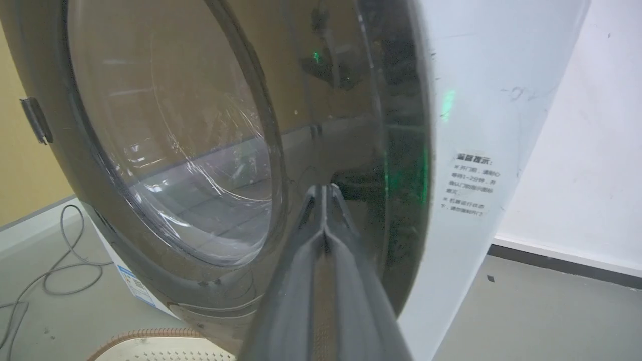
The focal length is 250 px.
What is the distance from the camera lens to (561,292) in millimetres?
644

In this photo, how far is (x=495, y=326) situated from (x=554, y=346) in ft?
0.41

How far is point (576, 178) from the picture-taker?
585mm

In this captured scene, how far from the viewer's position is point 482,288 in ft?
2.16

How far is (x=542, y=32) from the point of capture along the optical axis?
121 mm

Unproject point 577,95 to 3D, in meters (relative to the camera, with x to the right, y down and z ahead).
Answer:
(0.569, -0.183, 0.511)

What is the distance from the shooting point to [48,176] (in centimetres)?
79.4

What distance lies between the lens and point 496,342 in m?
0.53

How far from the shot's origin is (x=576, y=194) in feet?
1.97

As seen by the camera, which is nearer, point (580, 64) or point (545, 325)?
point (580, 64)

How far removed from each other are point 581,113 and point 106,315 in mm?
1187

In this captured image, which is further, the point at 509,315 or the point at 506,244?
the point at 506,244

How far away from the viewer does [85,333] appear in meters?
0.51

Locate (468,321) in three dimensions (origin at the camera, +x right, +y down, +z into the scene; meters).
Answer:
(0.357, 0.342, 0.575)

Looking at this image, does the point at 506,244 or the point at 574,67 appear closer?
the point at 574,67

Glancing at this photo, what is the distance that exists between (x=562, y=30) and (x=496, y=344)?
663 millimetres

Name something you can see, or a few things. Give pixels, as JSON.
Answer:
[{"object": "door", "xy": [176, 150]}, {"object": "white washing machine", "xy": [476, 100]}]

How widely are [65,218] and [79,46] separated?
94.7 centimetres
